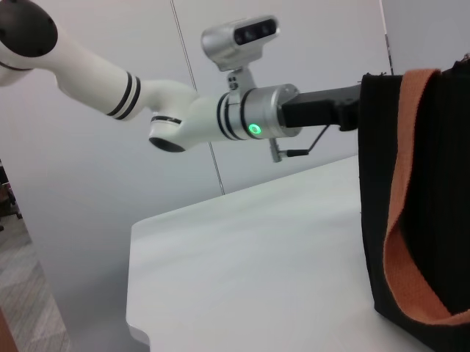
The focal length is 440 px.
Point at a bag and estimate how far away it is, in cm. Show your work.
Pixel: (413, 126)
Edges: (414, 71), (414, 335)
Size in pixels = 335 - 71 = 264 px
True size ≈ 21.6 cm
Distance = focal length · true size / size in pixels = 440 · 21.6 / 264 = 36.0 cm
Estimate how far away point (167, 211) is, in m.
0.917
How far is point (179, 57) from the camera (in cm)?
84.7
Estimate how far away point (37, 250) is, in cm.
90.3
